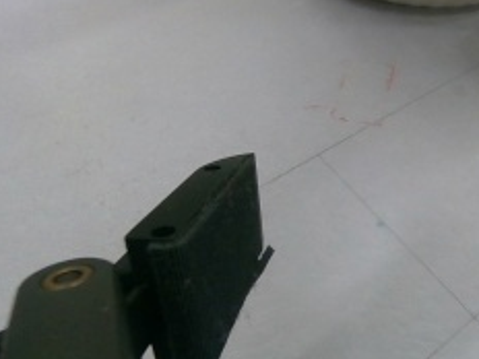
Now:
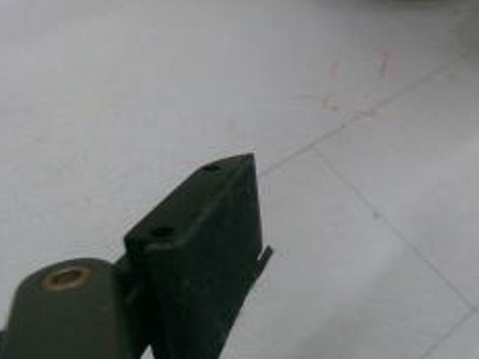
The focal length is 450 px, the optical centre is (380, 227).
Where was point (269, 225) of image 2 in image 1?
[275, 231]
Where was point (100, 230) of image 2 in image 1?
[112, 231]
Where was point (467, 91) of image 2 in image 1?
[471, 105]
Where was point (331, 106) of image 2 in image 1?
[338, 116]
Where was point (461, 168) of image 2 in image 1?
[464, 179]
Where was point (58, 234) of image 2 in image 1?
[72, 234]
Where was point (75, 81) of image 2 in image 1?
[91, 87]
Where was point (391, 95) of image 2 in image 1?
[397, 108]
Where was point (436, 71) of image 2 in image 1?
[441, 84]
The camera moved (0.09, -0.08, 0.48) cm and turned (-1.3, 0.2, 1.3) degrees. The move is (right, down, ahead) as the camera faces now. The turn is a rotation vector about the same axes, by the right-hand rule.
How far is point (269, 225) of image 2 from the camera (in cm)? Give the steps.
Match in image 1: (275, 231)
Lens distortion: small
Corrected for the turn = (275, 231) rotated by (1.3, -0.2, -1.3) degrees = (273, 223)
Disparity in x = 273 - 269 = 4 px, too small to triangulate
Estimated depth ~ 16.5 cm
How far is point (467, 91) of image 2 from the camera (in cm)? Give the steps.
Match in image 1: (471, 105)
Lens distortion: small
Corrected for the turn = (471, 105) rotated by (1.3, -0.2, -1.3) degrees = (467, 92)
Disparity in y = 92 - 91 = 1 px, too small to triangulate
Estimated depth ~ 20.9 cm
